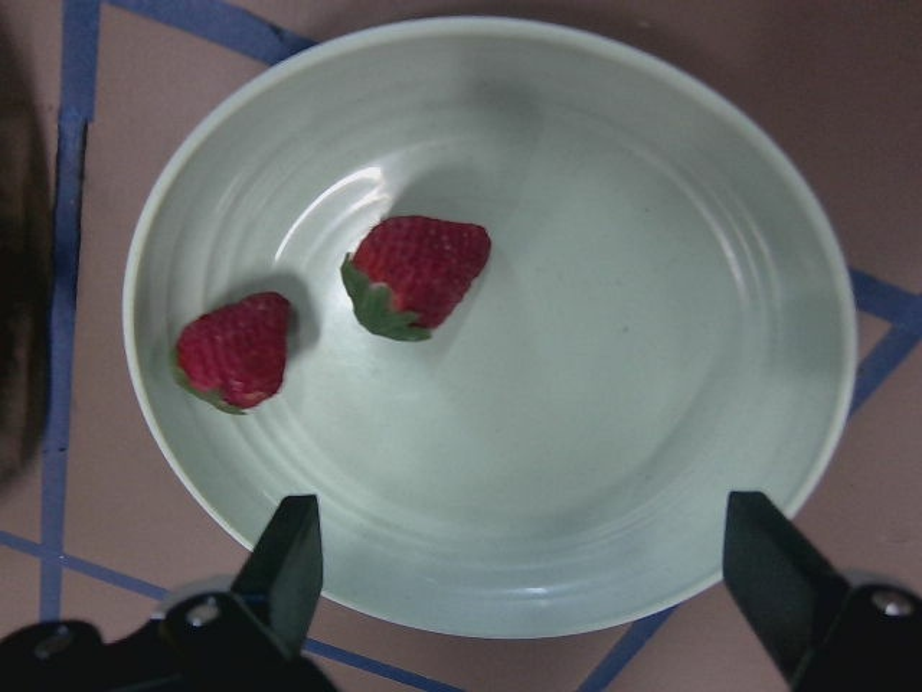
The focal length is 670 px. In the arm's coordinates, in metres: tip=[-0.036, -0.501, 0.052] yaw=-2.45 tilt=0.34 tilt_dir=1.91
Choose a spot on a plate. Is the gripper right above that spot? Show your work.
Plate: pixel (523, 472)
Spot straight below the gripper: (534, 382)
Error right in the picture ≈ -0.003 m
Error up in the picture ≈ -0.035 m
Picture right, in the arm's axes = (cos(yaw), sin(yaw)) = (cos(-2.45), sin(-2.45)) = (-0.770, -0.638)
Picture up, in the arm's axes = (-sin(yaw), cos(yaw)) = (0.638, -0.770)
Move = error right · picture right + error up · picture up = -0.003 · (-0.770, -0.638) + (-0.035) · (0.638, -0.770) = (-0.020, 0.029) m
Target = tip + move = (-0.036, -0.501) + (-0.020, 0.029) = (-0.056, -0.472) m
Length of the move = √((-0.020)² + 0.029²) = 0.035 m
Lined up (within 0.02 m)? 0.035 ≥ 0.02, so no
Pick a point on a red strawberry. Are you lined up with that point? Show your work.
Red strawberry: pixel (411, 270)
Spot straight below the gripper: (534, 382)
Error right in the picture ≈ -0.029 m
Error up in the picture ≈ 0.048 m
Picture right, in the arm's axes = (cos(yaw), sin(yaw)) = (cos(-2.45), sin(-2.45)) = (-0.770, -0.638)
Picture up, in the arm's axes = (-sin(yaw), cos(yaw)) = (0.638, -0.770)
Move = error right · picture right + error up · picture up = -0.029 · (-0.770, -0.638) + 0.048 · (0.638, -0.770) = (0.053, -0.018) m
Target = tip + move = (-0.036, -0.501) + (0.053, -0.018) = (0.017, -0.519) m
Length of the move = √(0.053² + (-0.018)²) = 0.056 m
Lined up (within 0.02 m)? 0.056 ≥ 0.02, so no
